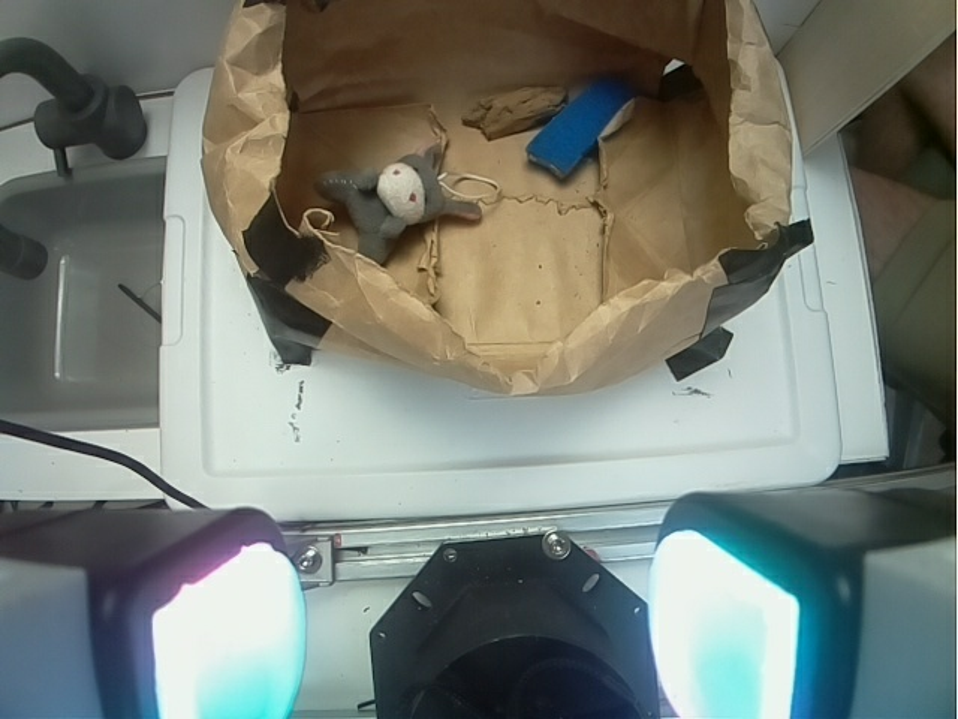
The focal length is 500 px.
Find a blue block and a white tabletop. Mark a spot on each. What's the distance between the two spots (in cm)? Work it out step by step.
Blue block: at (581, 125), depth ≈ 28.3 cm
White tabletop: at (494, 436), depth ≈ 28.8 cm
Gap in the image plane ≈ 18.9 cm
Depth gap = 28.8 − 28.3 = 0.5 cm
Total distance = √(gap in the image plane² + depth gap²) = √(18.9² + 0.5²) = 18.9 cm
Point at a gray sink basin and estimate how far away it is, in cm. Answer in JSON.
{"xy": [77, 300], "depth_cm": 32.2}
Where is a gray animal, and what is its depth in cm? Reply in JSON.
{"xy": [394, 198], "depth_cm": 25.9}
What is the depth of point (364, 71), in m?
0.289
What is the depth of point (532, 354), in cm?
28.3
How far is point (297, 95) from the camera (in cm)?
29.1
